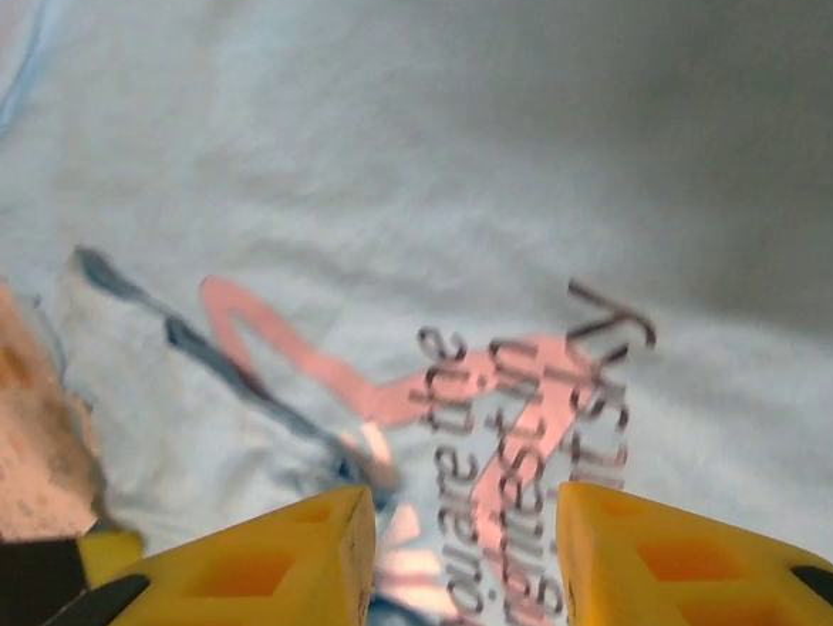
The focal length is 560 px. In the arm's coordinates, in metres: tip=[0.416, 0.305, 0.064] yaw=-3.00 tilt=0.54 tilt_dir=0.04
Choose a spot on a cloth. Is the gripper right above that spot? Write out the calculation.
Cloth: at (374, 148)
Going straight down, the gripper lands at: (567, 377)
Offset right in the picture: about -0.051 m
Offset up in the picture: about 0.051 m
Picture right, in the arm's axes = (cos(yaw), sin(yaw)) = (cos(-3.00), sin(-3.00)) = (-0.990, -0.141)
Picture up, in the arm's axes = (-sin(yaw), cos(yaw)) = (0.141, -0.990)
Move = offset right * picture right + offset up * picture up = -0.051 * (-0.990, -0.141) + 0.051 * (0.141, -0.990) = (0.058, -0.043) m
Goal = tip + move = (0.416, 0.305) + (0.058, -0.043) = (0.474, 0.262) m
Distance to move = sqrt(0.058^2 + (-0.043)^2) = 0.072 m
Lined up (within 0.02 m)? 0.072 >= 0.02, so no
